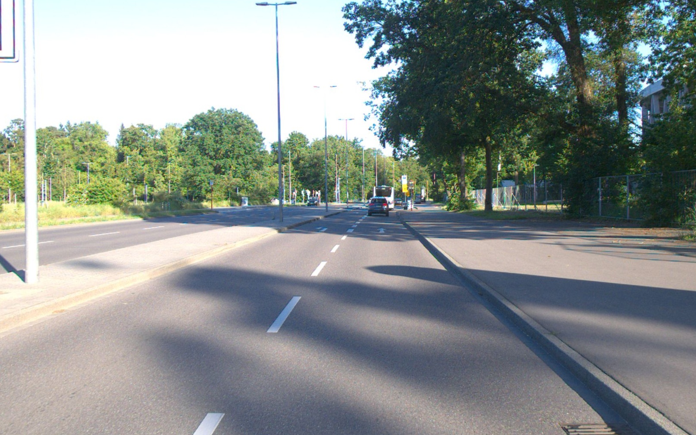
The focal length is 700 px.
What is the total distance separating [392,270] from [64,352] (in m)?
8.87

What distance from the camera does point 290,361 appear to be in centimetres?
670

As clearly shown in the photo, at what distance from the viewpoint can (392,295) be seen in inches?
440

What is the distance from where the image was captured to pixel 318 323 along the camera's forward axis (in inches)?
345

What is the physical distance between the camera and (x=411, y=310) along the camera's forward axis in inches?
386

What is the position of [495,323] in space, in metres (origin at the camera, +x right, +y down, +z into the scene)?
(1.87, 1.28, 8.80)

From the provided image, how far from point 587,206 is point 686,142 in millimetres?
9487

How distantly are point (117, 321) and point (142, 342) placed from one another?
1.36m

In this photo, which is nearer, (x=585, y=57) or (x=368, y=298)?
(x=368, y=298)

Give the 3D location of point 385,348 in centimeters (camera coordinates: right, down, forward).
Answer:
(39, 130, 722)

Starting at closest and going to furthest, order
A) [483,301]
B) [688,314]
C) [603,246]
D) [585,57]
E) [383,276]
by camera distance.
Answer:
[688,314], [483,301], [383,276], [603,246], [585,57]

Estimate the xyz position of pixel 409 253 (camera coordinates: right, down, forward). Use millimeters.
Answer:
(1739, 959, 19668)

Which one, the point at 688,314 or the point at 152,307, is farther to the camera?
the point at 152,307

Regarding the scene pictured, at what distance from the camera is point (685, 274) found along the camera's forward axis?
11675 millimetres

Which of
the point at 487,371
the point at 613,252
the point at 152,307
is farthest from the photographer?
the point at 613,252

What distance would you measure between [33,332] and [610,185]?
30.5m

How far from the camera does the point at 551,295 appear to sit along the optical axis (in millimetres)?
10128

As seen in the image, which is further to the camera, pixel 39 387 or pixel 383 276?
pixel 383 276

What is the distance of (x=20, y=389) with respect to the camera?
5.75 m

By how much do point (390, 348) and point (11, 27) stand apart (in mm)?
6466

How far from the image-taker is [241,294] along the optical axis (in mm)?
11183

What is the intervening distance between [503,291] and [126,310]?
18.3ft

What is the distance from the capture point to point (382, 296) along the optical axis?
11.1 meters
